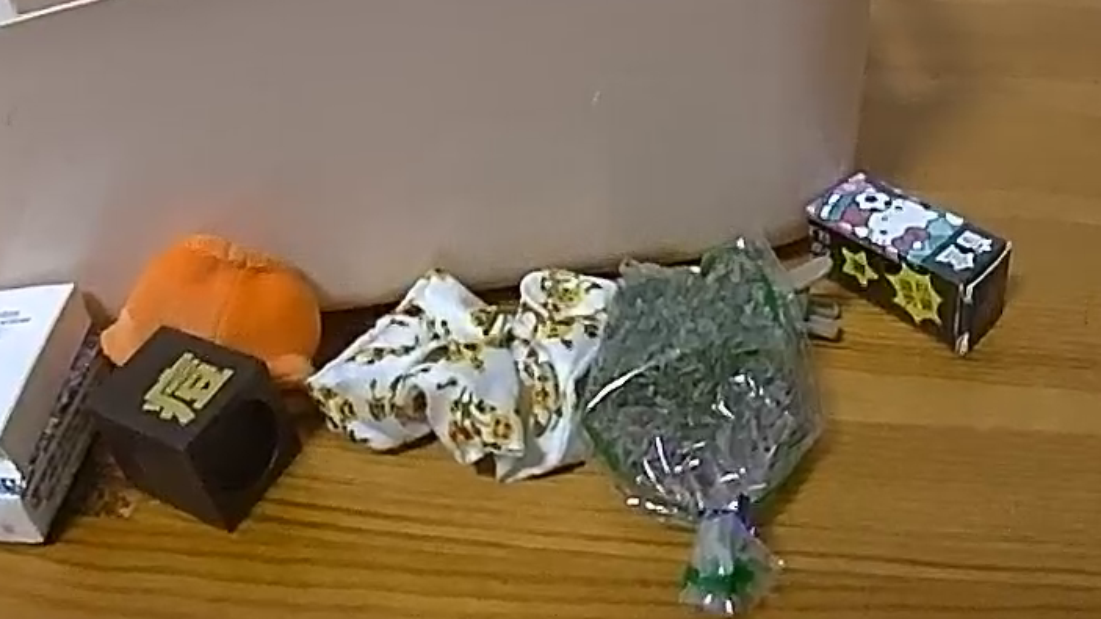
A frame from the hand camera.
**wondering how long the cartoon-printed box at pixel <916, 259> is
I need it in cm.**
5.7 cm

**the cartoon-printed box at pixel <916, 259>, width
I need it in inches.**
1.2 in

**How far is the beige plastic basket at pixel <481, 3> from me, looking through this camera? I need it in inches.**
9.7 in

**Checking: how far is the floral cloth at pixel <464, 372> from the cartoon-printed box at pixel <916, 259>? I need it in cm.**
11.5 cm

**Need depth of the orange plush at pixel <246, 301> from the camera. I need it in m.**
0.288 m

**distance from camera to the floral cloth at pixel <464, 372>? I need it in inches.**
10.6 in

